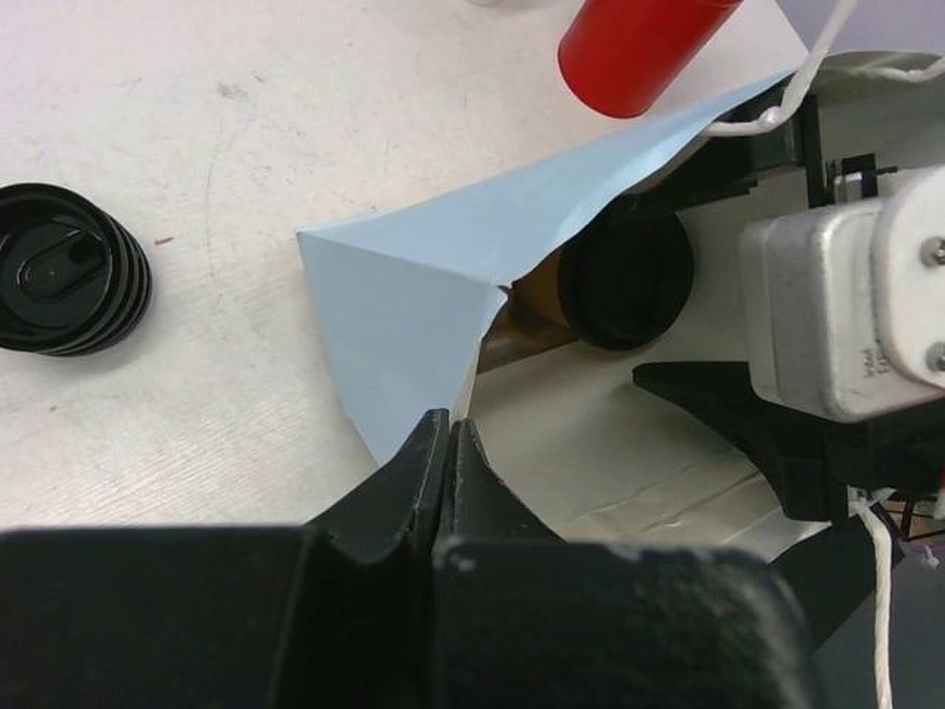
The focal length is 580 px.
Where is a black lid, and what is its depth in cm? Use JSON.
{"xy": [74, 272], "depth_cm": 31.7}
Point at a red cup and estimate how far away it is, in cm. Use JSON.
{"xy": [625, 50], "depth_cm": 46.9}
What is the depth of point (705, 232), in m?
0.298
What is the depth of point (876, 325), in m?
0.112
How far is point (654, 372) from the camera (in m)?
0.276
